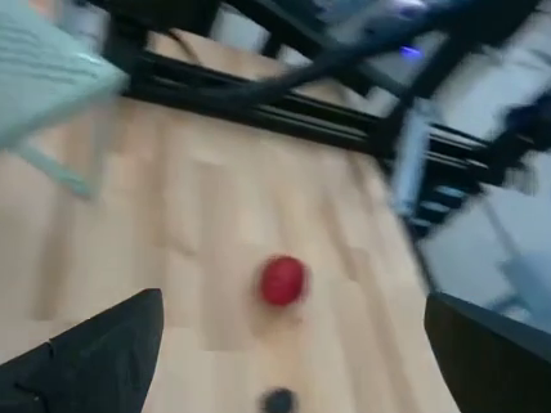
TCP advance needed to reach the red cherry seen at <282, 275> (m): 0.232
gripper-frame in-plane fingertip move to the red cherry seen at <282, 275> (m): right 0.010 / down 0.101
